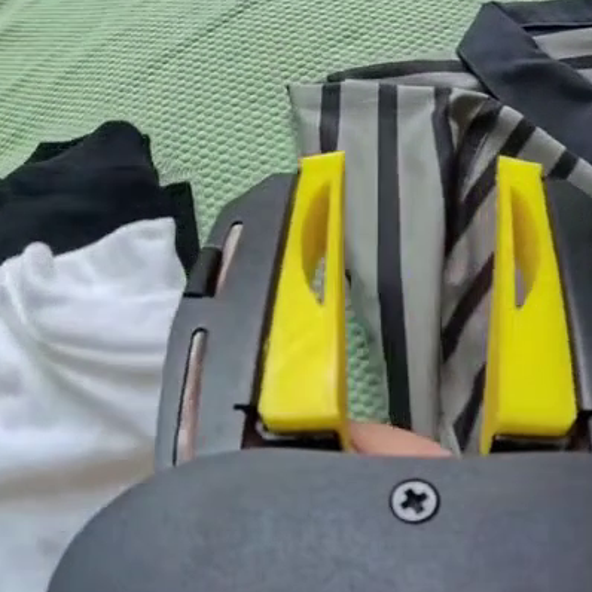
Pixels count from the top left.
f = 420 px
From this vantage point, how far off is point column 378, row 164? Approx. 20.8 centimetres
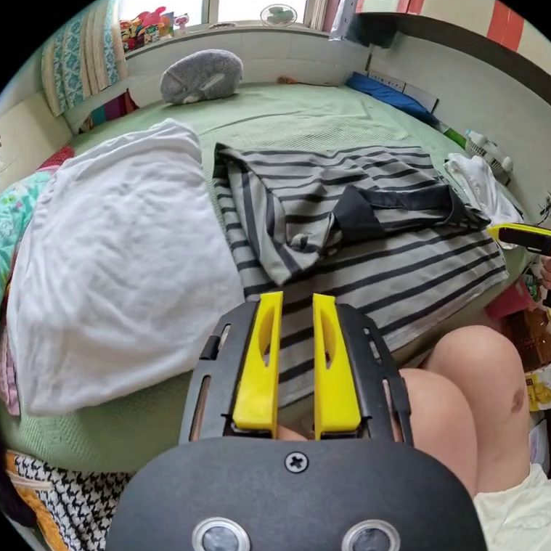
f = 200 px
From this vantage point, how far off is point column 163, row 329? Approx. 16.8 centimetres
